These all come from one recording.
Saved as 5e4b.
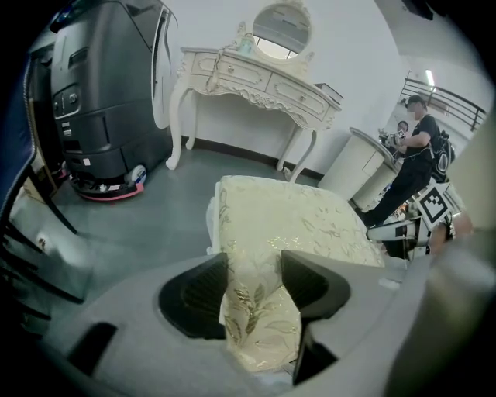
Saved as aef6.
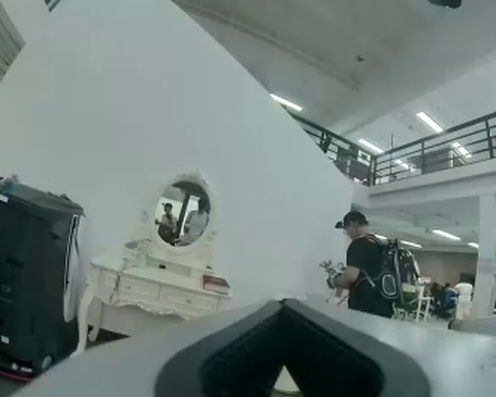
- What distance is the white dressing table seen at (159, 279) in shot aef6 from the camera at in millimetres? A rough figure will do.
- about 1402mm
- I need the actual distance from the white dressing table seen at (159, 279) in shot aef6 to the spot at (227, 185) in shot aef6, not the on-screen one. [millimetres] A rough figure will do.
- about 943mm
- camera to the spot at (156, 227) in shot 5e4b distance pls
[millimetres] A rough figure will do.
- about 444mm
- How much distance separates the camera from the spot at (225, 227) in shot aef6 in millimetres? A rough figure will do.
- about 1914mm
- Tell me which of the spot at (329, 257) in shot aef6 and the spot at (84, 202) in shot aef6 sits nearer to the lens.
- the spot at (84, 202) in shot aef6
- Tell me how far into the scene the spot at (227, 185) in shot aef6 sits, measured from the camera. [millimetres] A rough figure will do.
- about 1961mm
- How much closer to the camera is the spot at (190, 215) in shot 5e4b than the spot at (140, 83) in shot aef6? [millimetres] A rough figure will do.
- 1255mm
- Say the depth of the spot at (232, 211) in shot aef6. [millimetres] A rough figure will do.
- about 1947mm
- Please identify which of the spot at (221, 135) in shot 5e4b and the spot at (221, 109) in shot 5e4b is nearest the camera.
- the spot at (221, 109) in shot 5e4b
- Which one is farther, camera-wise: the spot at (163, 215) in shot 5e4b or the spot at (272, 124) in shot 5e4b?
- the spot at (272, 124) in shot 5e4b
